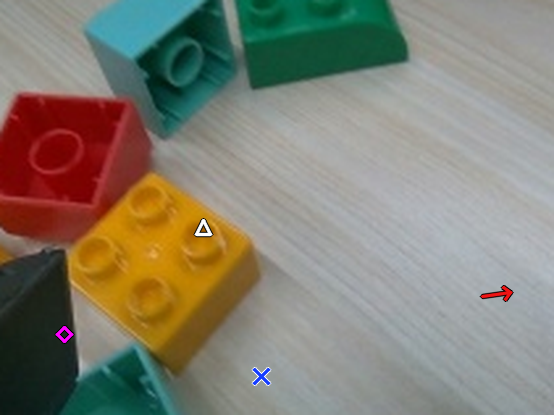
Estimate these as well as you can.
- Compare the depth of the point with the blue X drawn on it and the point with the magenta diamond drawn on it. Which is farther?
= point with the blue X drawn on it
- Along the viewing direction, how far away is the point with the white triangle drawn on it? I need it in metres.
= 0.13
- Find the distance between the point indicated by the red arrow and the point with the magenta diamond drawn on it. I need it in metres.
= 0.10
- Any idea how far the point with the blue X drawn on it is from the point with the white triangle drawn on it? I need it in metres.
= 0.04
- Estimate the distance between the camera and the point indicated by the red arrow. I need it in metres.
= 0.13
